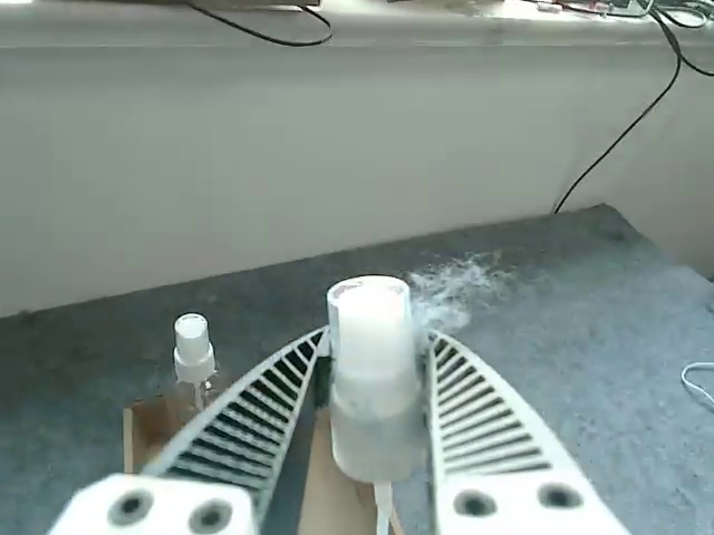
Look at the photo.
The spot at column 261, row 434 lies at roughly 10 centimetres from the camera.
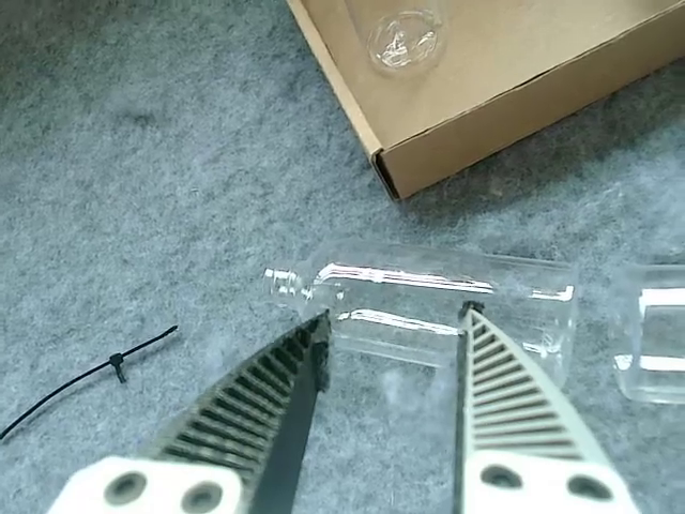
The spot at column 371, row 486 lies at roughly 18 centimetres from the camera.
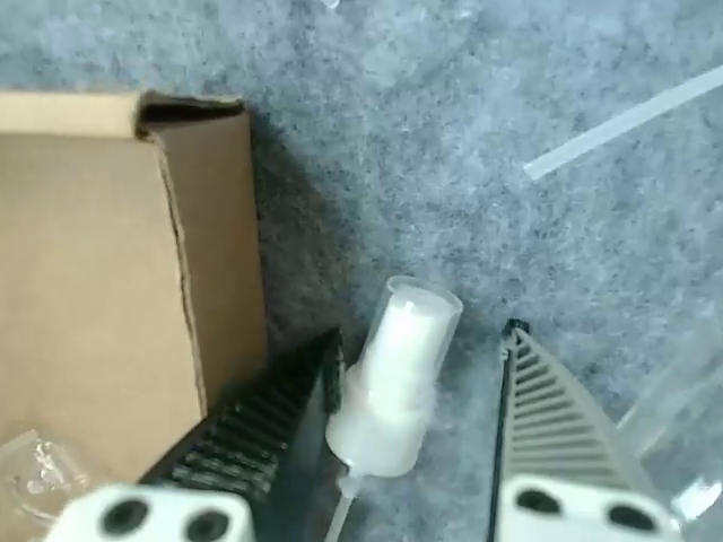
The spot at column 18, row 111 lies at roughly 8 centimetres from the camera.
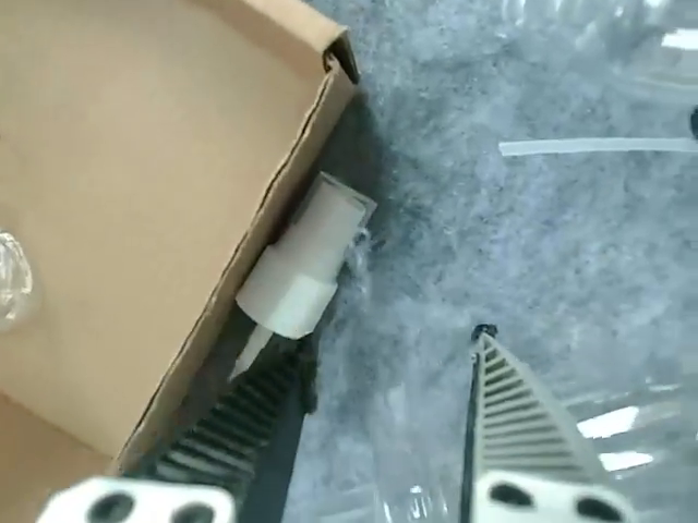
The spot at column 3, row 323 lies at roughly 16 centimetres from the camera.
